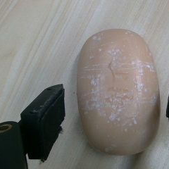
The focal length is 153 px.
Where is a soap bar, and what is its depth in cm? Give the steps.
Pixel: (117, 91)
Edge pixels: (118, 29), (118, 154)
Span in pixels = 154 − 29 = 125 px
Physical span ≈ 8.9 cm
Depth = focal length × physical span / span in pixels = 153 × 8.9 / 125 = 10.9 cm
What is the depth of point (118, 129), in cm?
9.6
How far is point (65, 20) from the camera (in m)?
0.141
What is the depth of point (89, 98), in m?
0.102
